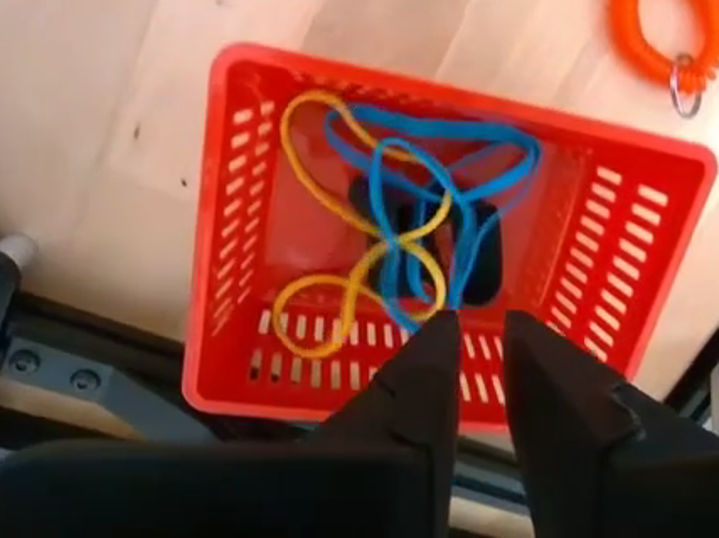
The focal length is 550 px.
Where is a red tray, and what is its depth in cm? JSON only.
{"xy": [623, 209], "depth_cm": 20.5}
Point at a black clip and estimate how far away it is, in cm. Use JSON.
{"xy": [485, 268], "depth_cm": 21.4}
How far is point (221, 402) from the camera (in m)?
0.172
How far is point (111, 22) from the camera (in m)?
0.178
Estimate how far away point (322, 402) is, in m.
0.185
